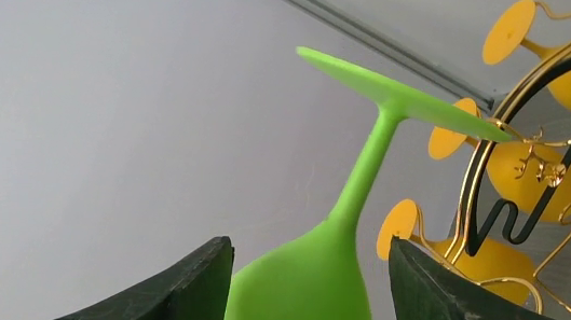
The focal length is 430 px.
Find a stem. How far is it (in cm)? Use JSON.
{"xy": [347, 210], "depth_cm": 15.1}
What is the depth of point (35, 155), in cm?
70.2
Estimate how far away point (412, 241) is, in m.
0.451
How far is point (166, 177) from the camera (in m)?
0.763
